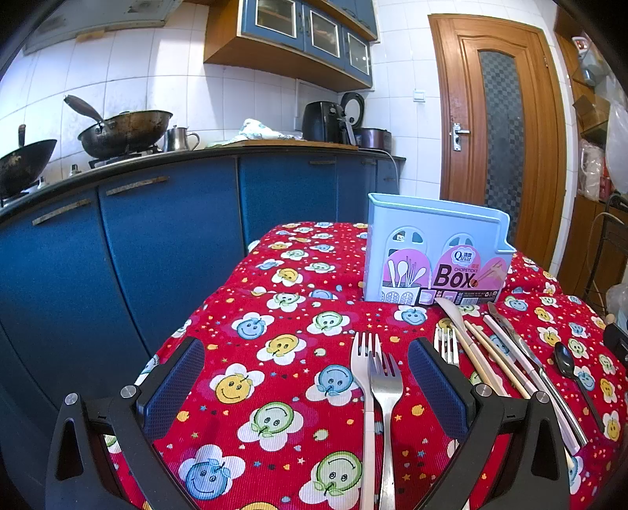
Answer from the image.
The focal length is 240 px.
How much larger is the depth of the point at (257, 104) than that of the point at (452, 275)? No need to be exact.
approximately 33 inches
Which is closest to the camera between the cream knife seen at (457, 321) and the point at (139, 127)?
the cream knife seen at (457, 321)
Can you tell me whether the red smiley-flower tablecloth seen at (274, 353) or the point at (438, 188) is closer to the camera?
the red smiley-flower tablecloth seen at (274, 353)
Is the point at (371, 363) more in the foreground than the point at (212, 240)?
yes
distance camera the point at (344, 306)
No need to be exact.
approximately 10 inches
